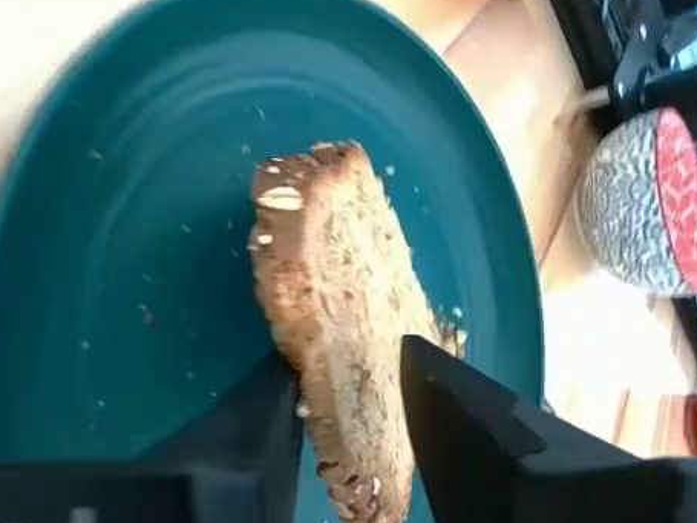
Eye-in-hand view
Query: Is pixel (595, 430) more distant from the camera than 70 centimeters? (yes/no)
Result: No
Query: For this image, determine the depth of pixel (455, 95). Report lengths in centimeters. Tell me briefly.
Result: Relative to the camera, pixel (455, 95) sits at a depth of 18.3 centimeters.
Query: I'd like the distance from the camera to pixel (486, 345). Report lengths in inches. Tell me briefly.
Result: Pixel (486, 345) is at a depth of 8.2 inches.
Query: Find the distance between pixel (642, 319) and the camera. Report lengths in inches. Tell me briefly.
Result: Looking through the camera, pixel (642, 319) is about 16.7 inches away.
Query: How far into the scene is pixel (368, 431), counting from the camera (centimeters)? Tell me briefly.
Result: In this image, the depth of pixel (368, 431) is roughly 9.7 centimeters.
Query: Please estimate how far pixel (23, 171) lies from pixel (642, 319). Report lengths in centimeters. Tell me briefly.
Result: Straight-line distance, pixel (23, 171) to pixel (642, 319): 45.8 centimeters.
